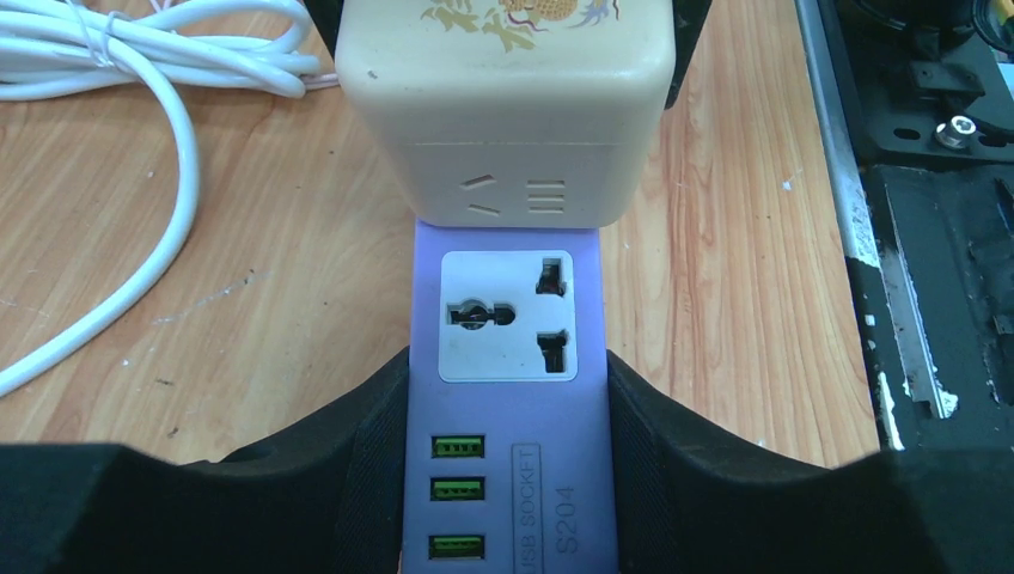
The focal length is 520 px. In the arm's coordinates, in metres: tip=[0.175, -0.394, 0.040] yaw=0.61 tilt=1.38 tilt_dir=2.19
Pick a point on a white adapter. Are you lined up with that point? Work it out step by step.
White adapter: pixel (505, 90)
Spot straight below the gripper: (513, 356)
Error right in the picture ≈ 0.001 m
Error up in the picture ≈ 0.010 m
Picture right, in the arm's axes = (cos(yaw), sin(yaw)) = (cos(0.61), sin(0.61)) = (0.820, 0.573)
Picture up, in the arm's axes = (-sin(yaw), cos(yaw)) = (-0.573, 0.820)
Move = error right × picture right + error up × picture up = 0.001 × (0.820, 0.573) + 0.010 × (-0.573, 0.820) = (-0.005, 0.009) m
Goal = tip + move = (0.175, -0.394) + (-0.005, 0.009) = (0.170, -0.385) m
Distance to move = √((-0.005)² + 0.009²) = 0.010 m
Lined up (within 0.02 m)? 0.010 < 0.02, so yes
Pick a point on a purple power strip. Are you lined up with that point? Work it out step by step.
Purple power strip: pixel (543, 517)
Spot straight below the gripper: (513, 356)
Error right in the picture ≈ 0.008 m
Error up in the picture ≈ -0.044 m
Picture right, in the arm's axes = (cos(yaw), sin(yaw)) = (cos(0.61), sin(0.61)) = (0.820, 0.573)
Picture up, in the arm's axes = (-sin(yaw), cos(yaw)) = (-0.573, 0.820)
Move = error right × picture right + error up × picture up = 0.008 × (0.820, 0.573) + (-0.044) × (-0.573, 0.820) = (0.032, -0.031) m
Goal = tip + move = (0.175, -0.394) + (0.032, -0.031) = (0.207, -0.425) m
Distance to move = √(0.032² + (-0.031)²) = 0.045 m
Lined up (within 0.02 m)? 0.045 ≥ 0.02, so no
